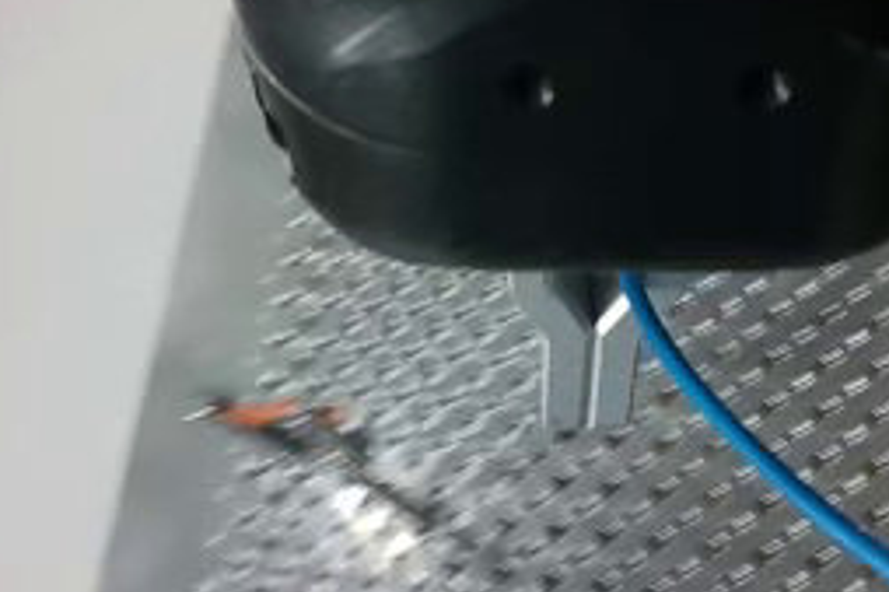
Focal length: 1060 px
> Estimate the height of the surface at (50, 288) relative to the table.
It's 0.0 cm up.
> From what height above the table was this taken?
It's 41.8 cm up.
